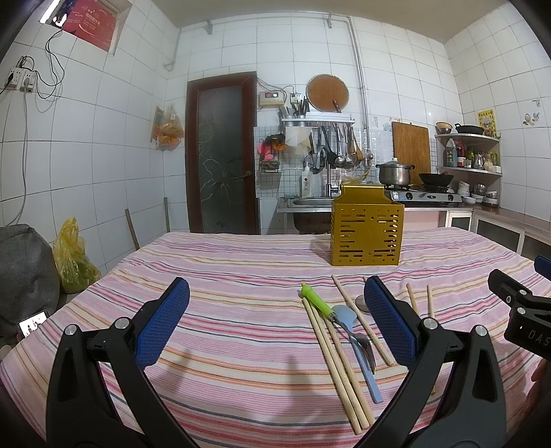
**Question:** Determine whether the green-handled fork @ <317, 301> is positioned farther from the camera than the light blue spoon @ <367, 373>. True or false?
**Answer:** True

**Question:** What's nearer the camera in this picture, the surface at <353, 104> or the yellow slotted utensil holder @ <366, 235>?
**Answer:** The yellow slotted utensil holder @ <366, 235>

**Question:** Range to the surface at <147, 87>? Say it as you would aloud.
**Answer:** One hundred thirty-one centimetres

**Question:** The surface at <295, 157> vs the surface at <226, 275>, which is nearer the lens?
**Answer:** The surface at <226, 275>

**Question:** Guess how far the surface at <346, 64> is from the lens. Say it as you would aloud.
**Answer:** One hundred forty-eight centimetres

